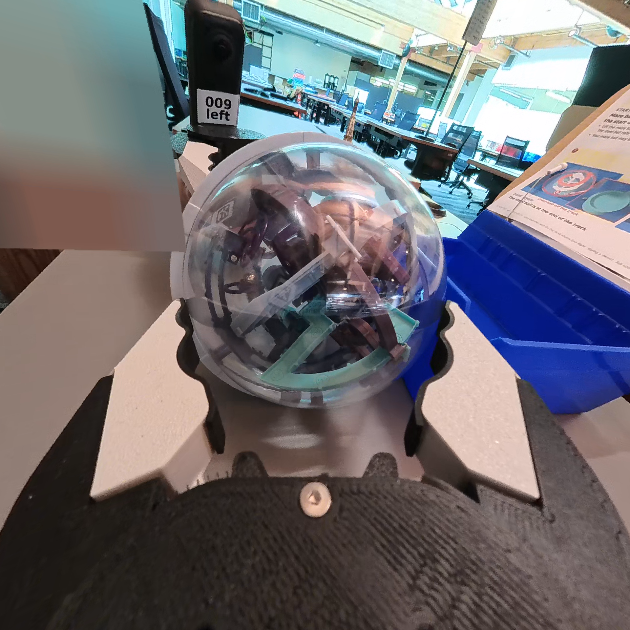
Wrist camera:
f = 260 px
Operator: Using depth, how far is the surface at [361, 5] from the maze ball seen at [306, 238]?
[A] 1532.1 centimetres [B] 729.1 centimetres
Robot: [B] 729.1 centimetres
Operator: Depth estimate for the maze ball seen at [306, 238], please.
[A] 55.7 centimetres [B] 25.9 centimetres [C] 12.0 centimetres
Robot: [C] 12.0 centimetres
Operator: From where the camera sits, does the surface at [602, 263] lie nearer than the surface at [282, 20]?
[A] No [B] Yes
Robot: [B] Yes
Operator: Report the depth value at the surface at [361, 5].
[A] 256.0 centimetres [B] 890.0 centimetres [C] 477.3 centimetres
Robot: [C] 477.3 centimetres
